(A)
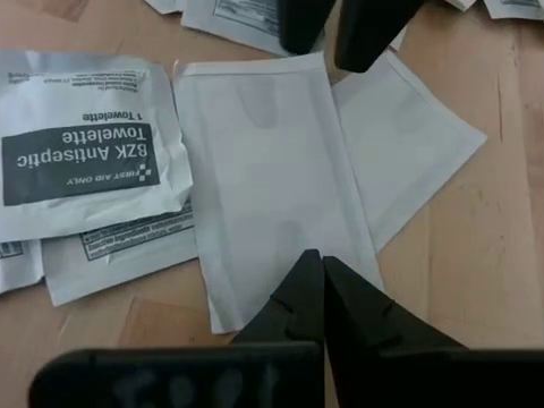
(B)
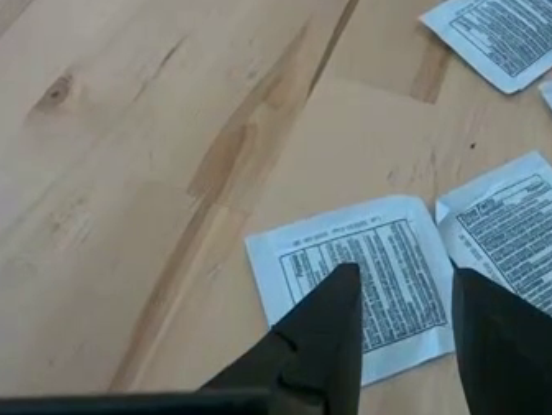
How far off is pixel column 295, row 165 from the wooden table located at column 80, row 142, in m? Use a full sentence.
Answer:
A straight line from the wooden table located at column 80, row 142 to pixel column 295, row 165 would be 0.07 m long.
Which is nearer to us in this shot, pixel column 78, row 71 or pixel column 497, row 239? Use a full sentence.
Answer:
The nearer to the camera, of pixel column 78, row 71 and pixel column 497, row 239, is pixel column 497, row 239.
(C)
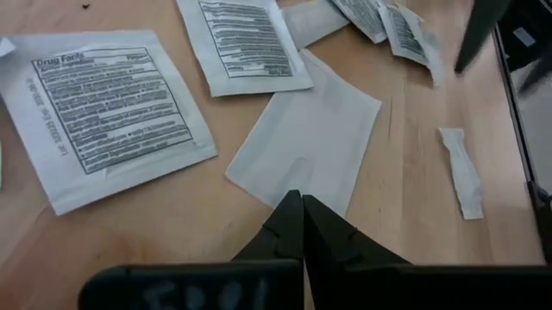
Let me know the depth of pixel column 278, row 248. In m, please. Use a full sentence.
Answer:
From where the picture was taken, pixel column 278, row 248 is about 0.06 m away.
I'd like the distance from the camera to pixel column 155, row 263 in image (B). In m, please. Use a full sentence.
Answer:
The estimated depth of pixel column 155, row 263 in image (B) from the camera is 0.16 m.
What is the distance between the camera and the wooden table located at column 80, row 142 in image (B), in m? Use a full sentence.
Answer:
The camera is separated from the wooden table located at column 80, row 142 in image (B) by 0.19 m.
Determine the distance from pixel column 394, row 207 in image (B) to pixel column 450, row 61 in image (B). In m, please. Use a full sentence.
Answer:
The 3D distance between pixel column 394, row 207 in image (B) and pixel column 450, row 61 in image (B) comes to 0.07 m.
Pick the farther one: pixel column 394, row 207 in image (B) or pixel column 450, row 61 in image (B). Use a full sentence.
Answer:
Of pixel column 394, row 207 in image (B) and pixel column 450, row 61 in image (B), the one farther from the camera is pixel column 450, row 61 in image (B).
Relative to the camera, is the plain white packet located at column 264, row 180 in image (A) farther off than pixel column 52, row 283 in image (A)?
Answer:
yes
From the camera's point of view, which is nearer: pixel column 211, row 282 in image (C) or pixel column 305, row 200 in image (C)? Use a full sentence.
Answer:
Measured from the camera, the closer of pixel column 211, row 282 in image (C) and pixel column 305, row 200 in image (C) is pixel column 211, row 282 in image (C).
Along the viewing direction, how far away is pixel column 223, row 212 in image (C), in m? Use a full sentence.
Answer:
Measured from the camera, pixel column 223, row 212 in image (C) is 0.11 m away.
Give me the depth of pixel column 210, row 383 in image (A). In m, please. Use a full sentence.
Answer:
The range from the camera to pixel column 210, row 383 in image (A) is 0.04 m.
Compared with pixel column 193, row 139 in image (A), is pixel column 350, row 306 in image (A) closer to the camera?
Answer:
yes
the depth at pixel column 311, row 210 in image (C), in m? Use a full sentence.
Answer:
Pixel column 311, row 210 in image (C) lies at roughly 0.09 m from the camera.
